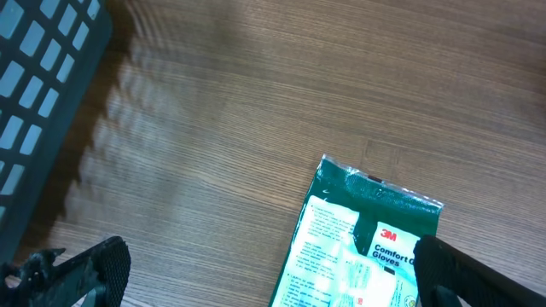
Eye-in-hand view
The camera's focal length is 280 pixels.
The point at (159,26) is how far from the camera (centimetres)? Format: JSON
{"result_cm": 33.3}
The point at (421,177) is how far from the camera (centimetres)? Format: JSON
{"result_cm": 29.9}
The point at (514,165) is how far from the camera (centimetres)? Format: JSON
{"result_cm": 30.7}
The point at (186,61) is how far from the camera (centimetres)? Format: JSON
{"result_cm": 32.2}
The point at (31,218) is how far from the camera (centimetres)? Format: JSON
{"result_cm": 27.4}
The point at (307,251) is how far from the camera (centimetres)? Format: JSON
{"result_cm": 26.3}
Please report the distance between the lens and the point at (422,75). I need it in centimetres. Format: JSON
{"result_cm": 33.0}
